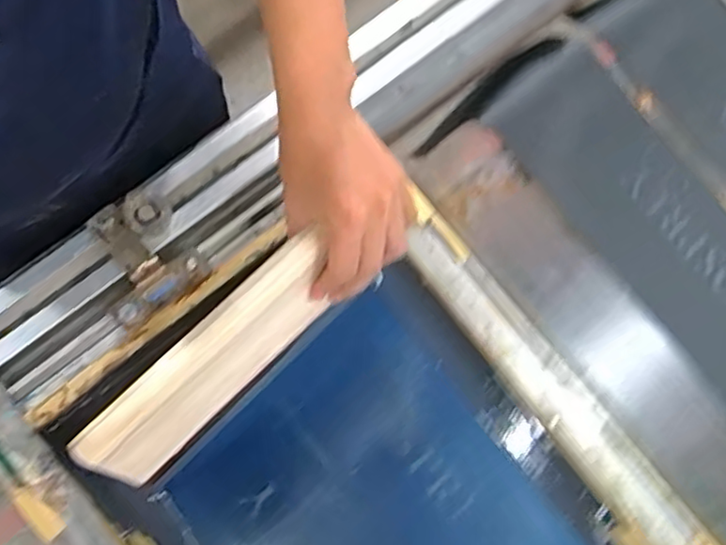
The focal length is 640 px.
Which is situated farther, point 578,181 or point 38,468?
point 578,181

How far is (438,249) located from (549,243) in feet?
0.370

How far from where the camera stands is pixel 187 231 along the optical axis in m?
0.521

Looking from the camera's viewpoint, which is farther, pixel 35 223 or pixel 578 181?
pixel 578 181

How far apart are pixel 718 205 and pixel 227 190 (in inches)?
17.42

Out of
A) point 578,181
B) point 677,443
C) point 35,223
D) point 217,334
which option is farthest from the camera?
point 578,181

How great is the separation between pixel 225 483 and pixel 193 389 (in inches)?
4.41

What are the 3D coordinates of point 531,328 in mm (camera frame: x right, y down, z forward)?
(139, 46, 544)

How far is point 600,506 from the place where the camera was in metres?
0.541

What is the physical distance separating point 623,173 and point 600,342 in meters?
0.163

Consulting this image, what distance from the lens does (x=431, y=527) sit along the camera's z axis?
52.5 centimetres

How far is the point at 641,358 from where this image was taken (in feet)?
1.894

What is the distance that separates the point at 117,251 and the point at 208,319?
0.123 m

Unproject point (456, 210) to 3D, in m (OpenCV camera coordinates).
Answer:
(0.084, -0.057, 0.589)

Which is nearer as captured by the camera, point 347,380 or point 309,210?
point 309,210

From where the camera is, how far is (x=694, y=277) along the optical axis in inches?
23.60

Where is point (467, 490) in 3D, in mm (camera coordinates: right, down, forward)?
(85, 179, 534)

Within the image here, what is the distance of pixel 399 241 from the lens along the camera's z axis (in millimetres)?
468

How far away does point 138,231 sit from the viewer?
1.649 feet

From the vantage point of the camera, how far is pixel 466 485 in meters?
0.535

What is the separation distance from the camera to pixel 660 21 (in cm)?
65.9

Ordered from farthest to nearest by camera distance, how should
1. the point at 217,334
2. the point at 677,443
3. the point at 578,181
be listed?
the point at 578,181
the point at 677,443
the point at 217,334

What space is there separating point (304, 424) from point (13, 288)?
0.862ft
